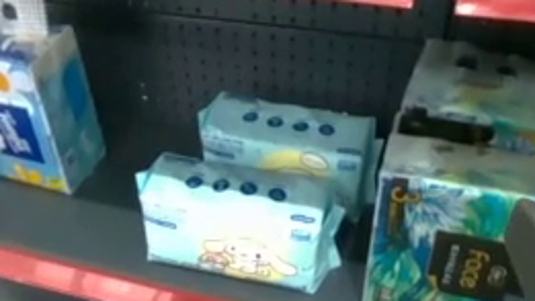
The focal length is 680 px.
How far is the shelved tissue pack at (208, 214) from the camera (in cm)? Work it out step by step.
Real size ≈ 20.4 cm
Opposite edges: (139, 201), (332, 239)
Apparent size = sqrt((332 - 139)^2 + (239 - 201)^2) = 197 px
Distance from the camera = focal length * real size / apparent size = 680 * 20.4 / 197 = 70.4 cm
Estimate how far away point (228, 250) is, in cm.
71.4
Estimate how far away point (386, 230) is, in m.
0.62
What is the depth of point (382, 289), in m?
0.68
